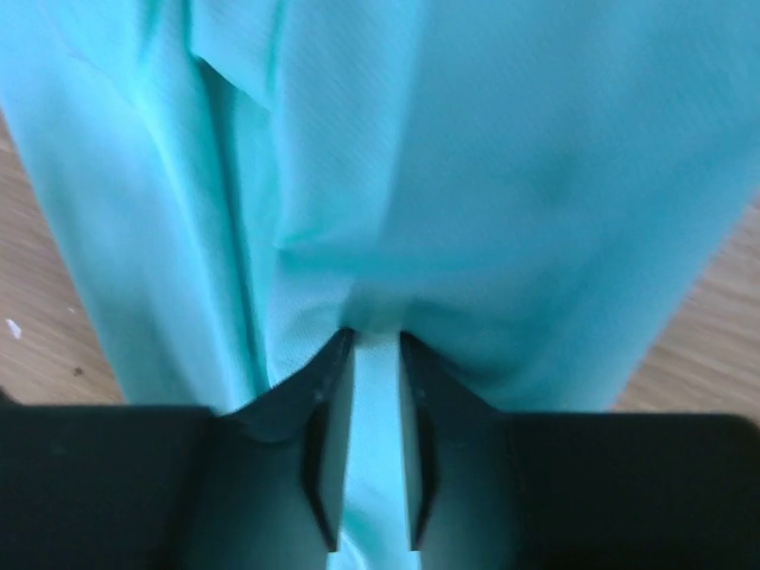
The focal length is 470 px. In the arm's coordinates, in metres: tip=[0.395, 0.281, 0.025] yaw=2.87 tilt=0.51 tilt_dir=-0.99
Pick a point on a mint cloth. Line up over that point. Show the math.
Mint cloth: at (505, 183)
Where the gripper would land: (373, 340)
Offset right in the image ≈ 0.033 m
Offset up in the image ≈ 0.056 m
Image right, in the arm's axes = (cos(yaw), sin(yaw)) = (cos(2.87), sin(2.87)) = (-0.963, 0.268)
Image up, in the arm's axes = (-sin(yaw), cos(yaw)) = (-0.268, -0.963)
Move = offset right × image right + offset up × image up = 0.033 × (-0.963, 0.268) + 0.056 × (-0.268, -0.963) = (-0.047, -0.045) m
Target = tip + move = (0.395, 0.281) + (-0.047, -0.045) = (0.348, 0.236) m
Distance to move = √((-0.047)² + (-0.045)²) = 0.065 m
Lined up to begin with (within 0.02 m)? 0.065 ≥ 0.02, so no
